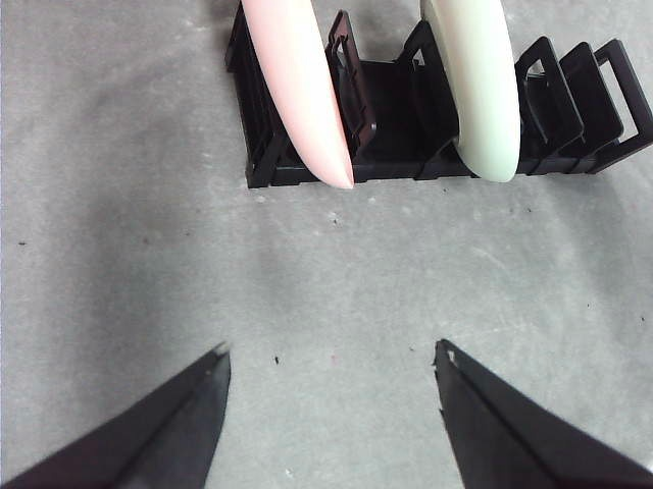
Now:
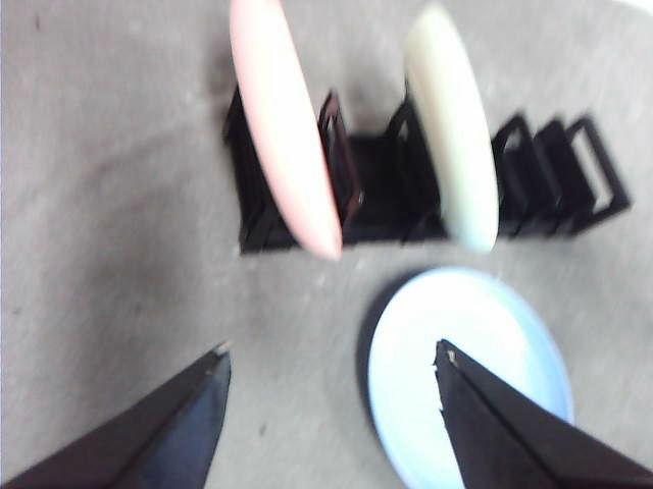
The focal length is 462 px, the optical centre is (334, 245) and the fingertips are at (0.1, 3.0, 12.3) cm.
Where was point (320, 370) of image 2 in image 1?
[334, 304]
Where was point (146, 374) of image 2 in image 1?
[157, 306]
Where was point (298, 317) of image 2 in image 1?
[309, 251]
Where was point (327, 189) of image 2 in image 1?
[336, 119]
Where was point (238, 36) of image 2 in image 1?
out of view
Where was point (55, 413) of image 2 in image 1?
[69, 342]
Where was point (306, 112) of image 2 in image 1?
[313, 37]
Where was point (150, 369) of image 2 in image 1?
[161, 301]
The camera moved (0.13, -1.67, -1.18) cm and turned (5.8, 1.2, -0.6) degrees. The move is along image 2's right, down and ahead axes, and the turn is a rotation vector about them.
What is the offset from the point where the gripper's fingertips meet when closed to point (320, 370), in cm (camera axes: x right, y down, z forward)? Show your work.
Same point in image 1: (334, 304)
Lens distortion: small
With the camera's turn undone = (334, 304) rotated by (-5.8, -1.2, 0.6) degrees = (323, 352)
Disparity in y = 352 - 370 = -18 px
Pixels from centre = 352 - 245 = 107 px
Depth = (focal length * move down - pixels from centre * move ahead) / disparity = (462 * (-1.67) - 107 * (-1.18)) / (-18) = (-771.54 - (-126.26)) / (-18) = -645.28 / (-18) = 35.8 cm
Right of the camera = (x - centre x) * depth / focal length = (320 - 334) * 35.8 / 462 = -1.1 cm
Down from the camera = (y - centre y) * depth / focal length = (370 - 245) * 35.8 / 462 = 9.7 cm
Offset = (right, down, depth) - fingertips = (-1.1, 9.7, 35.8) - (0.1, 3.0, 12.3) = (-1.2, 6.7, 23.5) cm
Is that point where the fingertips would close? no
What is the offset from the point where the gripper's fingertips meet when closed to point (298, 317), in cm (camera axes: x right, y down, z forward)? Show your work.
Same point in image 1: (309, 251)
Lens distortion: small
With the camera's turn undone = (309, 251) rotated by (-5.8, -1.2, 0.6) degrees = (299, 298)
Disparity in y = 298 - 317 = -19 px
Pixels from centre = 298 - 245 = 53 px
Depth = (focal length * move down - pixels from centre * move ahead) / disparity = (462 * (-1.67) - 53 * (-1.18)) / (-19) = (-771.54 - (-62.54)) / (-19) = -709 / (-19) = 37.3 cm
Right of the camera = (x - centre x) * depth / focal length = (298 - 334) * 37.3 / 462 = -2.9 cm
Down from the camera = (y - centre y) * depth / focal length = (317 - 245) * 37.3 / 462 = 5.8 cm
Offset = (right, down, depth) - fingertips = (-2.9, 5.8, 37.3) - (0.1, 3.0, 12.3) = (-3.0, 2.8, 25.0) cm
Is that point where the fingertips would close? no
